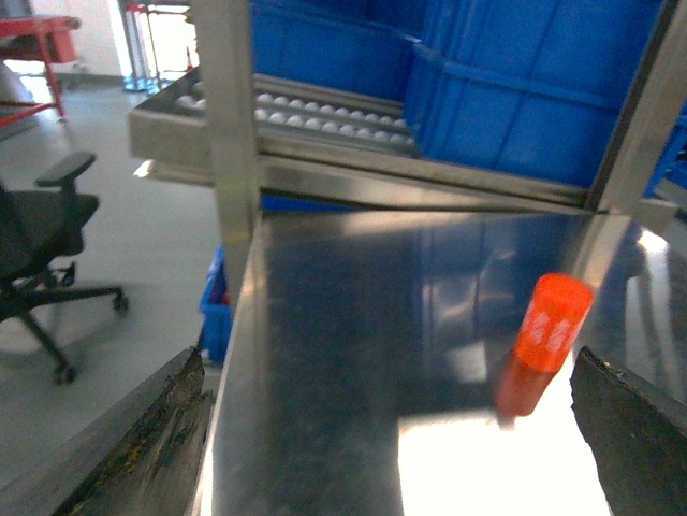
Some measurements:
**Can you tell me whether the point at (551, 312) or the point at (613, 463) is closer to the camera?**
The point at (613, 463)

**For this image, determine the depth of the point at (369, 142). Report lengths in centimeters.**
~89.0 centimeters

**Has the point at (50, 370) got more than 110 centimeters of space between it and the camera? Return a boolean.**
True

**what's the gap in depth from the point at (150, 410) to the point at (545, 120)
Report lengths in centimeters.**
~66.3 centimeters

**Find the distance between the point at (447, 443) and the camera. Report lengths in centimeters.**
~34.5 centimeters

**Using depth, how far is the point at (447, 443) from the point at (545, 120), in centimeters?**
~61.2 centimeters

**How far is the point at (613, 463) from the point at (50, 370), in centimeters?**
~174.1 centimeters

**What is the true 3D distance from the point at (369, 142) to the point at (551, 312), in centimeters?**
~60.8 centimeters

